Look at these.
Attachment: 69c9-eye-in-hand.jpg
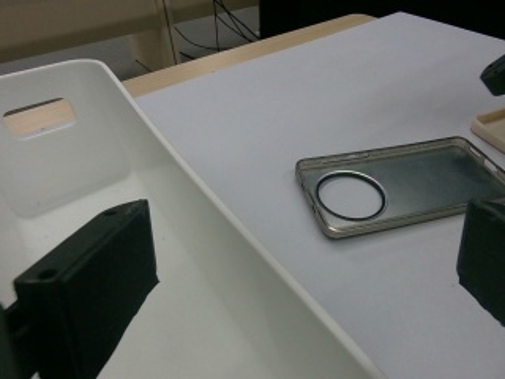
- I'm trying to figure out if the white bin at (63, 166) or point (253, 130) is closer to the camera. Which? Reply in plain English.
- Of the two, the white bin at (63, 166) and point (253, 130), the one nearest the camera is the white bin at (63, 166).
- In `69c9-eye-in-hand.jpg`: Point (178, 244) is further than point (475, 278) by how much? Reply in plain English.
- Depth-wise, point (178, 244) exceeds point (475, 278) by 0.154 metres.
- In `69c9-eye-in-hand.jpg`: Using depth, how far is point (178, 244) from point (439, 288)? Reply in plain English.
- As the crow flies, point (178, 244) to point (439, 288) is 0.173 metres.
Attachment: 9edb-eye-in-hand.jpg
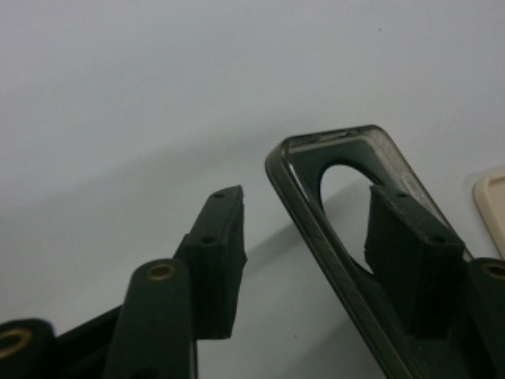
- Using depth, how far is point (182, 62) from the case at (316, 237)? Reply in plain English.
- The real-world distance between point (182, 62) and the case at (316, 237) is approximately 0.165 metres.
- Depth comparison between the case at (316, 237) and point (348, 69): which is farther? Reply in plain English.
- Between point (348, 69) and the case at (316, 237), the one that lies farther from the camera is point (348, 69).
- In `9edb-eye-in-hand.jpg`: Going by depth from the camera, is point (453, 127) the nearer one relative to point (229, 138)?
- No
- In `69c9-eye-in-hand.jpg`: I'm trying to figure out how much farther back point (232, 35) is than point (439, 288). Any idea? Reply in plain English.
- The camera's distance to point (232, 35) is greater than its distance to point (439, 288) by 1.793 metres.
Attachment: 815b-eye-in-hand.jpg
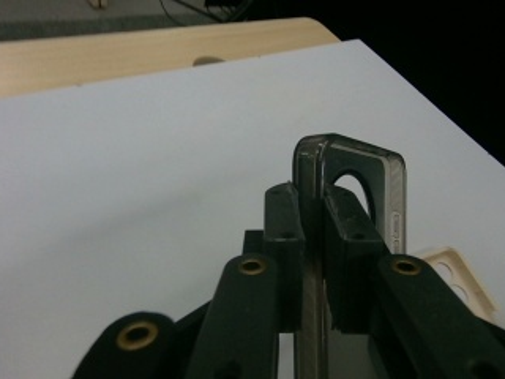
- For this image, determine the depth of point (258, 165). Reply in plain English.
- In camera coordinates, point (258, 165) has a depth of 0.306 metres.
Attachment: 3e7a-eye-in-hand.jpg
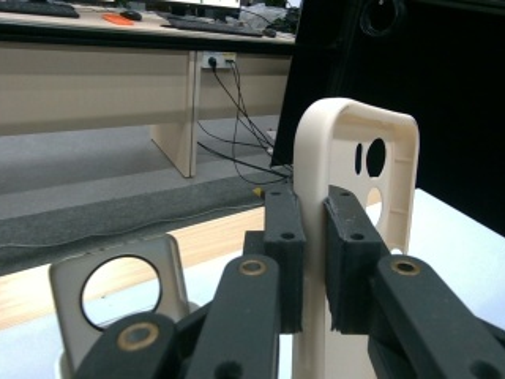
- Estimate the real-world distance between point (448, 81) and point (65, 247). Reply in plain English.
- The estimated distance from point (65, 247) to point (448, 81) is 1.542 metres.
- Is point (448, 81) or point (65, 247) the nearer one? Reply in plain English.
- Checking point (448, 81) against point (65, 247), the one with less depth is point (448, 81).
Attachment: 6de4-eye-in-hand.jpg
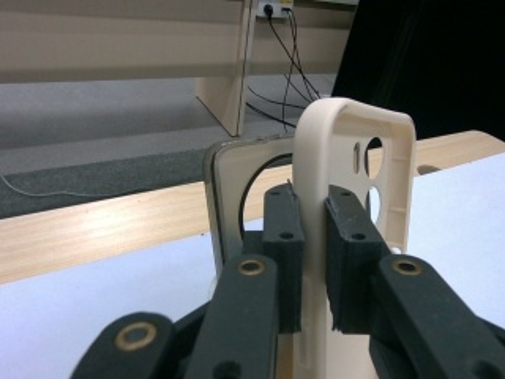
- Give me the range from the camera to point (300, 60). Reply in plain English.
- The distance from the camera to point (300, 60) is 1.650 metres.
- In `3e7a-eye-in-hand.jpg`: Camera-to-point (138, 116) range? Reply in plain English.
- Along the camera's viewing axis, point (138, 116) is 1.618 metres out.
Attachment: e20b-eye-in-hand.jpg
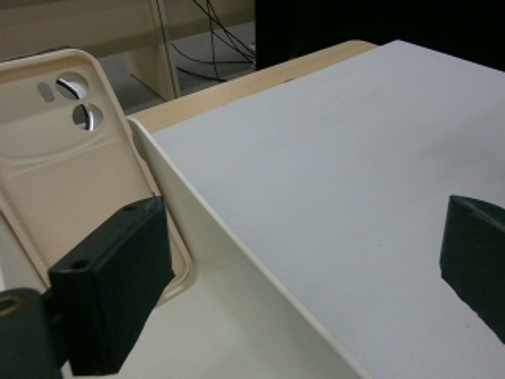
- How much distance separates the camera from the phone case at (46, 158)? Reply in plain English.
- Along the camera's viewing axis, the phone case at (46, 158) is 0.219 metres out.
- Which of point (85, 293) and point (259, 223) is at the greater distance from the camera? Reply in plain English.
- Seen from the camera, of point (85, 293) and point (259, 223) the further one is point (259, 223).
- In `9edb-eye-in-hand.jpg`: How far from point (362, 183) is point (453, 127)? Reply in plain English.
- The real-world distance between point (453, 127) and point (362, 183) is approximately 0.097 metres.
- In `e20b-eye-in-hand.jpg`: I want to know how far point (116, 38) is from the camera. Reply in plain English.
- The range from the camera to point (116, 38) is 1.530 metres.
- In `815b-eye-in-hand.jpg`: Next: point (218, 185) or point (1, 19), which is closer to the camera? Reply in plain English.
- In the comparison between point (218, 185) and point (1, 19), the closer to the camera is point (218, 185).
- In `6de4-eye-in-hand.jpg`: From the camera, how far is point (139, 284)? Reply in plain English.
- The estimated depth of point (139, 284) from the camera is 0.257 metres.
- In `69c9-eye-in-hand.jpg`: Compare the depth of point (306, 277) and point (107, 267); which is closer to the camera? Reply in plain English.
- Comparing point (306, 277) with point (107, 267), the nearer to the camera is point (107, 267).
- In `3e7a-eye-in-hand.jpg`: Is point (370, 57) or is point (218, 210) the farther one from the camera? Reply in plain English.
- Ranking point (370, 57) and point (218, 210) by depth, the farther comes out as point (218, 210).
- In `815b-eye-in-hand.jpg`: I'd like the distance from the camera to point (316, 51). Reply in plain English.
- The distance from the camera to point (316, 51) is 0.444 metres.
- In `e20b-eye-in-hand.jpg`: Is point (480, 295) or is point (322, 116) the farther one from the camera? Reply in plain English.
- Comparing point (322, 116) and point (480, 295), the more distant object is point (322, 116).
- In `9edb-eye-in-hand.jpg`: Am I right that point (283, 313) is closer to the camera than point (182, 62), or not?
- Yes
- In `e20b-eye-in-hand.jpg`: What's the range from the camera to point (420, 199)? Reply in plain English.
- As far as I can tell, point (420, 199) is 0.315 metres from the camera.
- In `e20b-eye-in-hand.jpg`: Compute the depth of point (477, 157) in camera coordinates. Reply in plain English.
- Point (477, 157) sits 0.359 metres from the camera.
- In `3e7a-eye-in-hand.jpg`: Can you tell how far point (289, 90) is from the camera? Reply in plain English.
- The range from the camera to point (289, 90) is 1.512 metres.
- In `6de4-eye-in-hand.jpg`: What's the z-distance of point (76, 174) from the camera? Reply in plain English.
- Point (76, 174) lies at roughly 1.470 metres from the camera.
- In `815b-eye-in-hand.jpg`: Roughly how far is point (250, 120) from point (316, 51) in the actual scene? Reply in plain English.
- The straight-line distance between point (250, 120) and point (316, 51) is 0.180 metres.
